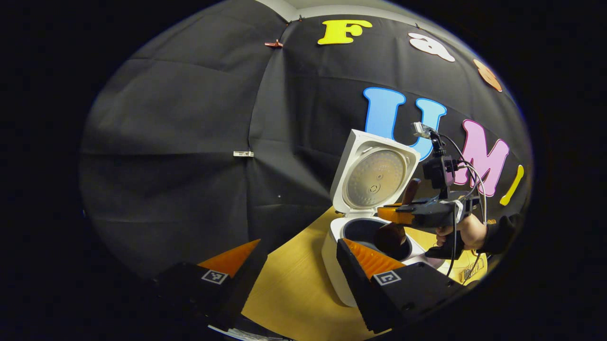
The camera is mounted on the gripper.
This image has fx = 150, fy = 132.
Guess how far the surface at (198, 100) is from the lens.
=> roughly 0.407 meters
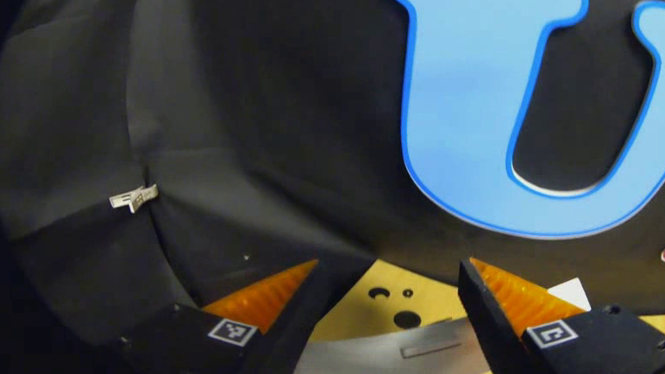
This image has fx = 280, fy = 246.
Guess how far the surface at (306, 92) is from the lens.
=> roughly 0.310 meters
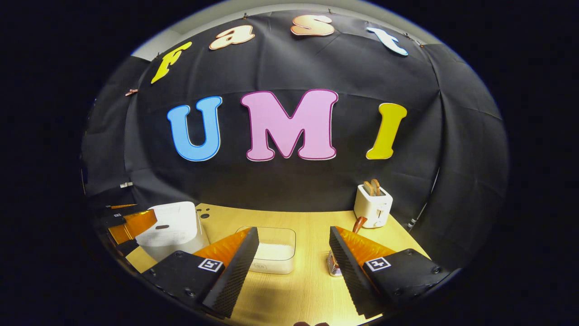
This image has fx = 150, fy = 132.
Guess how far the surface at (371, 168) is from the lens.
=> roughly 0.611 meters
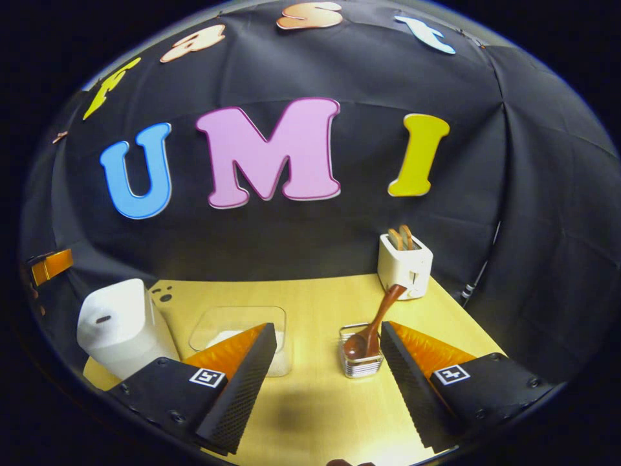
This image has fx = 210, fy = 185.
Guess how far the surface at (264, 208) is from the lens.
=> roughly 0.562 meters
